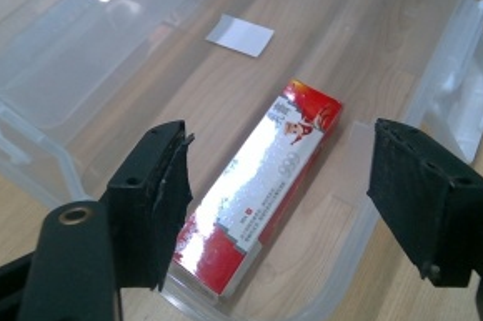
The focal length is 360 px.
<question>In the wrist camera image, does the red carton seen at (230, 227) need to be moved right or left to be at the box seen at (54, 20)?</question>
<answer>left</answer>
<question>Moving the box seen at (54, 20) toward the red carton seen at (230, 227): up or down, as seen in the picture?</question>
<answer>down</answer>
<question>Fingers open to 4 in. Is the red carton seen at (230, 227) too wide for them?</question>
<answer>no</answer>
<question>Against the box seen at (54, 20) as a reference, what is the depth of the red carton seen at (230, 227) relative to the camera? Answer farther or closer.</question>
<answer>closer</answer>
